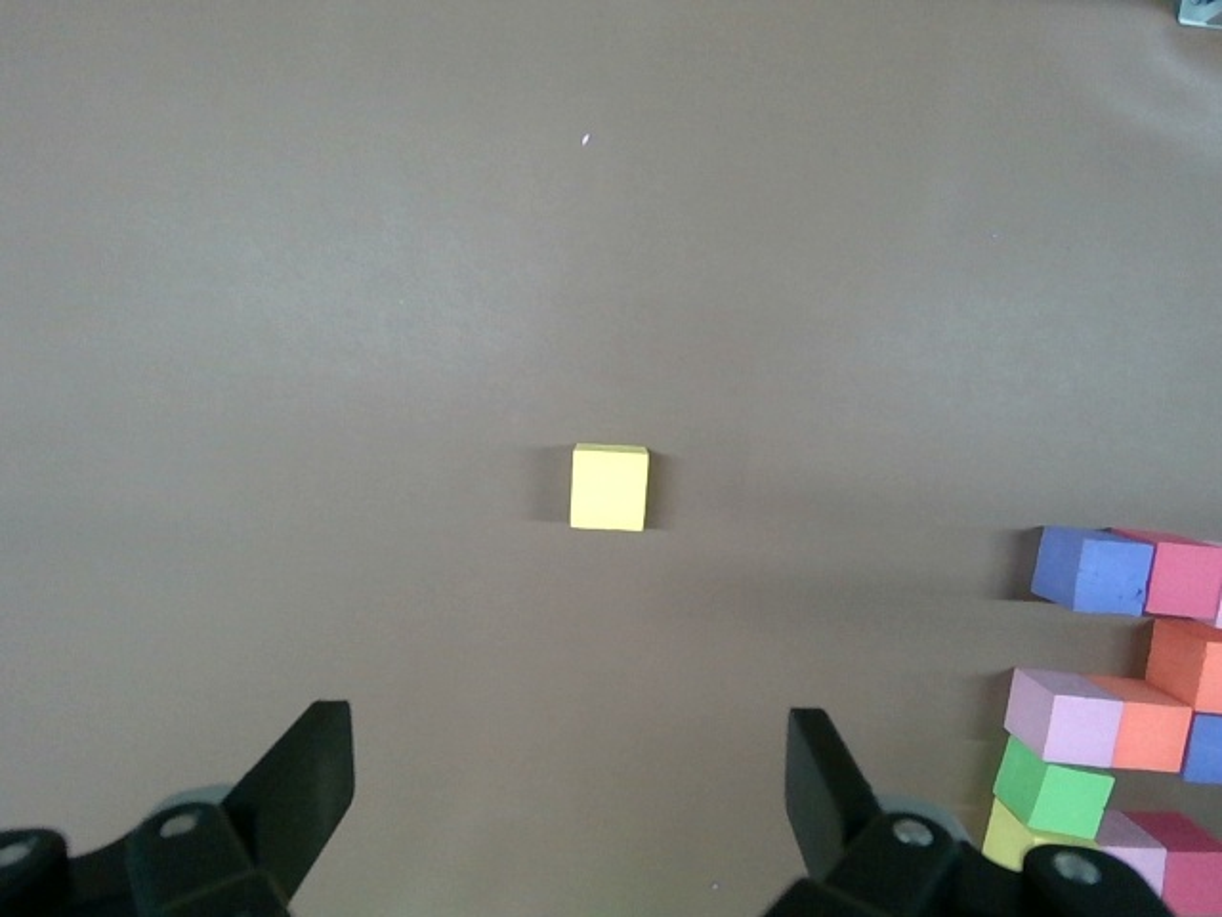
**The yellow block located at column 608, row 472: how wide?
1) 13.1 inches 2) 4.2 inches 3) 2.3 inches 4) 7.4 inches**
3

**The purple block located at column 1058, row 715 is how far from the camera?
1) 15.4 inches 2) 9.7 inches 3) 24.4 inches 4) 6.2 inches**
3

